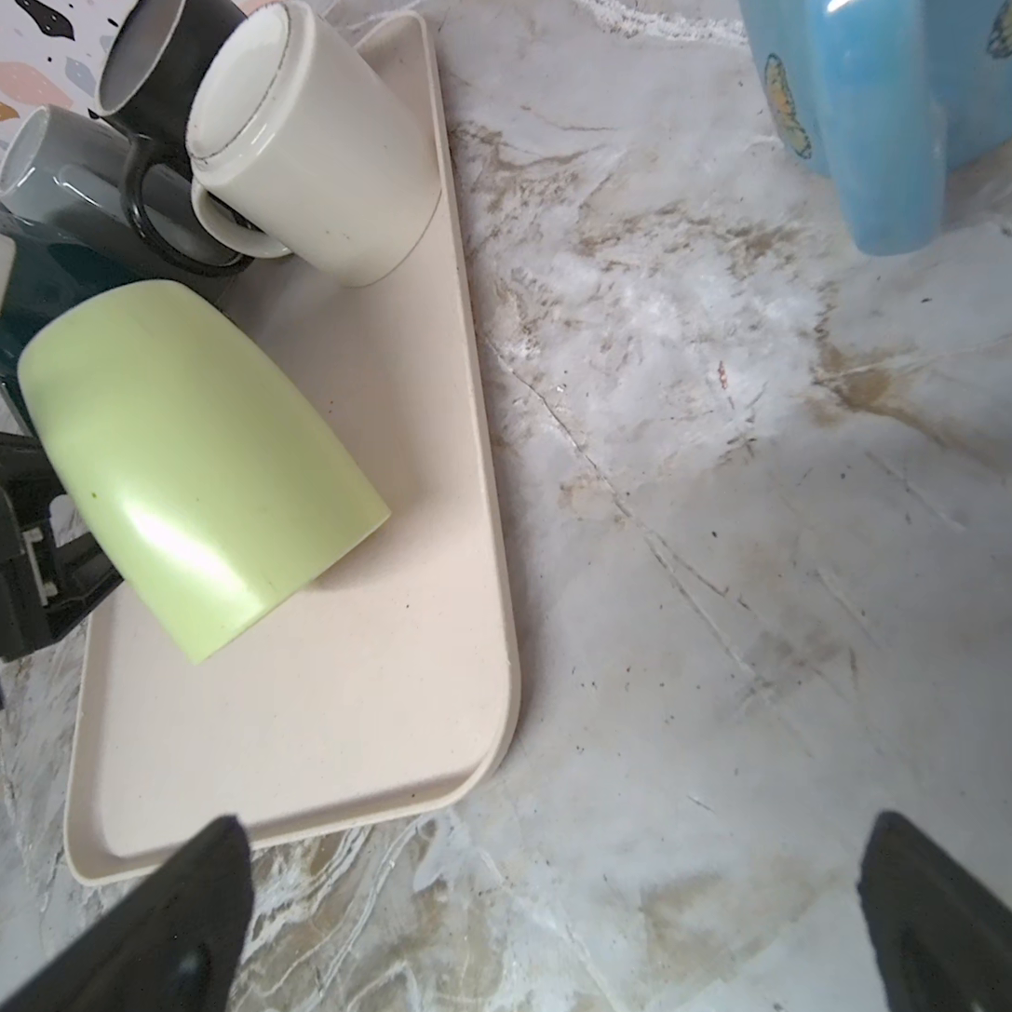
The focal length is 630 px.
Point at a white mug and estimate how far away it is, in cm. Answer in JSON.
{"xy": [307, 143], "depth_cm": 24.8}
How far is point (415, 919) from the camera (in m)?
0.209
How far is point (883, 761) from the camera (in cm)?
15.4
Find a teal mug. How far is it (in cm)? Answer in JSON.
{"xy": [922, 43], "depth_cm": 10.8}
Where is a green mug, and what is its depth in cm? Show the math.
Position in the image: (221, 492)
Endpoints: (78, 306), (294, 592)
Apparent span = sqrt((294 - 78)^2 + (592 - 306)^2) = 358 px
Physical span ≈ 11.4 cm
Depth = focal length * physical span / apparent span = 630 * 11.4 / 358 = 20.1 cm
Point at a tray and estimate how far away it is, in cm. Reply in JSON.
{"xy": [344, 718], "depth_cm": 24.6}
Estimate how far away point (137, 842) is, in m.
0.293
